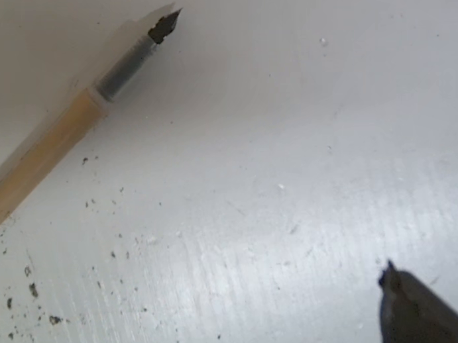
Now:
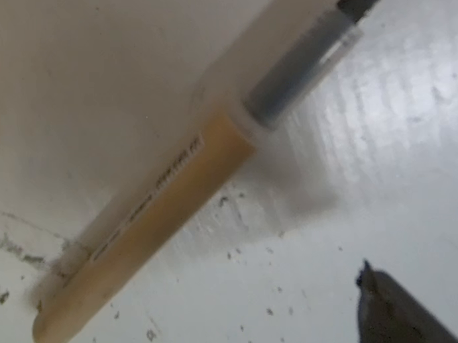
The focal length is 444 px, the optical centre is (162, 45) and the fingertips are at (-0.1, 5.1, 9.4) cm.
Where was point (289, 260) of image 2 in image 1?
[127, 211]
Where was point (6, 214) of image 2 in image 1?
out of view
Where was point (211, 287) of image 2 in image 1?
[73, 231]
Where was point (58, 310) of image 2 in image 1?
out of view
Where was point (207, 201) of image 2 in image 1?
[70, 150]
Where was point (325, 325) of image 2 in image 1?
[152, 270]
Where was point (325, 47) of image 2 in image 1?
[140, 54]
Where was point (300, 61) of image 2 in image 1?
[129, 63]
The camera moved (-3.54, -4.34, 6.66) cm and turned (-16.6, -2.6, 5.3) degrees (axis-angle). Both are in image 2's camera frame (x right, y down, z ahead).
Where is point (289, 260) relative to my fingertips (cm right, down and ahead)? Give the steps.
Match in image 1: (127, 211)
Lens distortion: small
With the camera's turn undone = (127, 211) rotated by (16.6, 2.6, -5.3) degrees = (158, 77)
Disparity in y = 77 - 260 = -183 px
Pixels from centre = 77 - 45 = 32 px
Depth = (focal length * move down - pixels from centre * move ahead) / disparity = (444 * (-4.34) - 32 * 6.66) / (-183) = (-1926.96 - 213.12) / (-183) = -2140.08 / (-183) = 11.7 cm
Right of the camera ≈ 3.4 cm
Down from the camera ≈ 5.3 cm
From the fingertips = (right, down, depth) - fingertips = (3.4, 5.3, 11.7) - (-0.1, 5.1, 9.4) = (3.5, 0.2, 2.3) cm
Between the fingers? no
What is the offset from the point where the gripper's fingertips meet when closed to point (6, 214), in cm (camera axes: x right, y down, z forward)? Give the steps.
Match in image 1: out of view, so can't triangulate
Estimated depth ≈ 11.5 cm
Right of the camera ≈ -4.0 cm
Down from the camera ≈ 4.1 cm
From the fingertips = (right, down, depth) - fingertips = (-4.0, 4.1, 11.5) - (-0.1, 5.1, 9.4) = (-3.9, -1.0, 2.1) cm
Between the fingers? no
